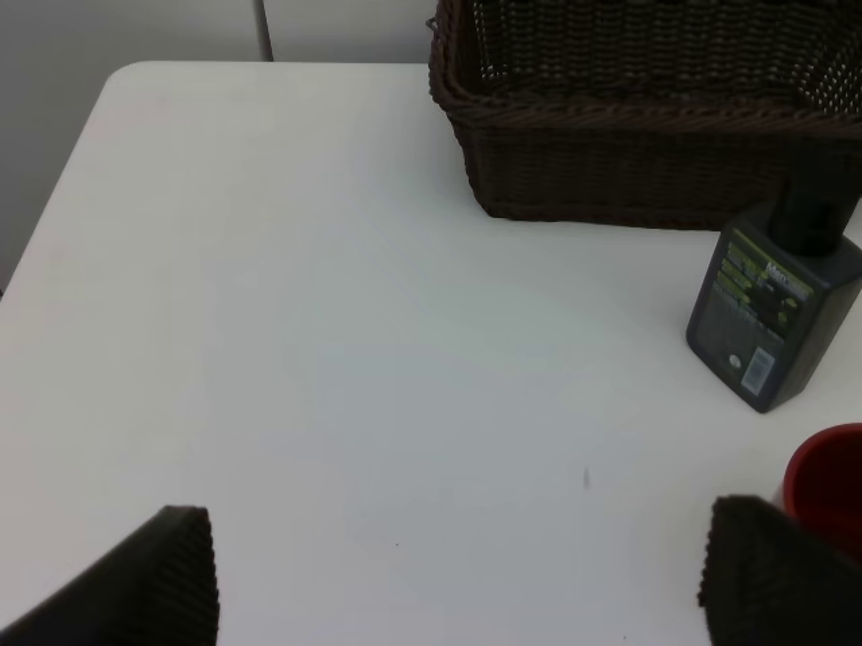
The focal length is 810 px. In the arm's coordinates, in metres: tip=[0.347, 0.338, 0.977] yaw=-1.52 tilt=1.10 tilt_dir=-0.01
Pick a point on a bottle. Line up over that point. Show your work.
Bottle: at (775, 303)
Where the gripper would land: below the image
Offset right in the image ~ 0.185 m
Offset up in the image ~ 0.213 m
Image right, in the arm's axes = (cos(yaw), sin(yaw)) = (cos(-1.52), sin(-1.52)) = (0.051, -0.999)
Image up, in the arm's axes = (-sin(yaw), cos(yaw)) = (0.999, 0.051)
Move = offset right * image right + offset up * image up = 0.185 * (0.051, -0.999) + 0.213 * (0.999, 0.051) = (0.222, -0.174) m
Target = tip + move = (0.347, 0.338) + (0.222, -0.174) = (0.569, 0.164) m
Length of the move = sqrt(0.222**2 + (-0.174)**2) = 0.282 m
Lined up before moving (within 0.02 m)? 0.282 >= 0.02, so no
